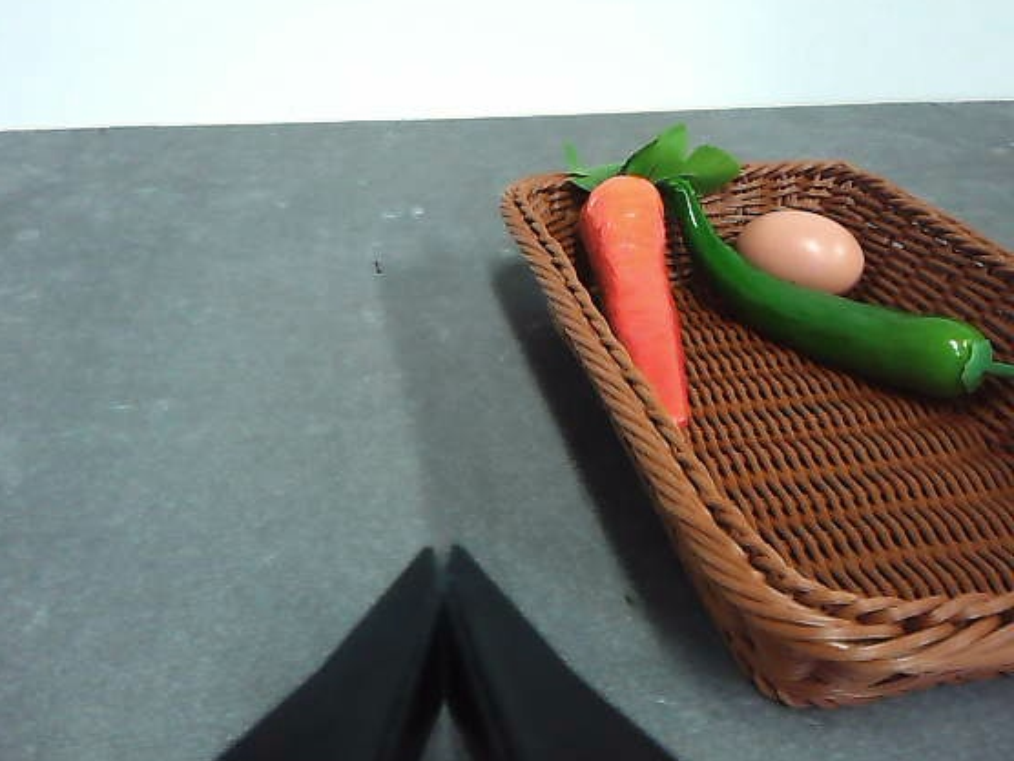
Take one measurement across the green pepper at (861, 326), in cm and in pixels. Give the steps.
True size ~ 14.1 cm
Endpoints: (686, 237), (977, 386)
Size in the image = sqrt((977 - 686)**2 + (386 - 237)**2) = 327 px
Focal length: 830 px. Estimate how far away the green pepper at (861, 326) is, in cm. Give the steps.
Distance = focal length * true size / size in the image = 830 * 14.1 / 327 = 35.8 cm
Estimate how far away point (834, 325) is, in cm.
35.6
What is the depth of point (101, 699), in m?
0.245
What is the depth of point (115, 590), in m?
0.279
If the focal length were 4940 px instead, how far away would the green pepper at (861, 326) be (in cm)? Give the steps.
Distance = focal length * true size / size in the image = 4940 * 14.1 / 327 = 213.0 cm
